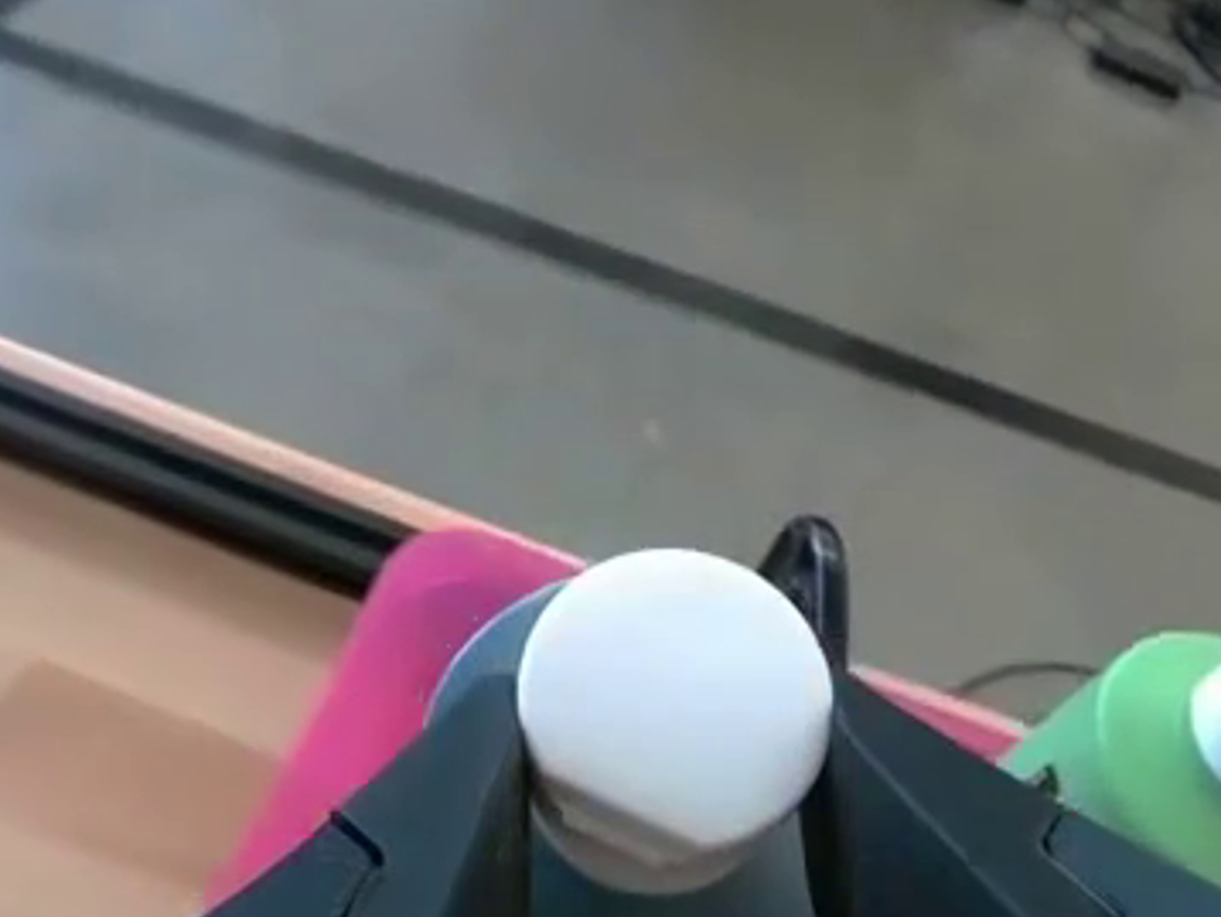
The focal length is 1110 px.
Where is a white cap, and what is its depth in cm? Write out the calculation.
Pixel: (673, 669)
Endpoints: (675, 550), (675, 891)
Apparent span = 891 − 550 = 341 px
Actual span ≈ 3.0 cm
Depth = focal length × actual span / apparent span = 1110 × 3.0 / 341 = 9.8 cm
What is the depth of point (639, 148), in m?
1.832
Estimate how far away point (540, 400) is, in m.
1.496
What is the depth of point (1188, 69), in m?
2.226
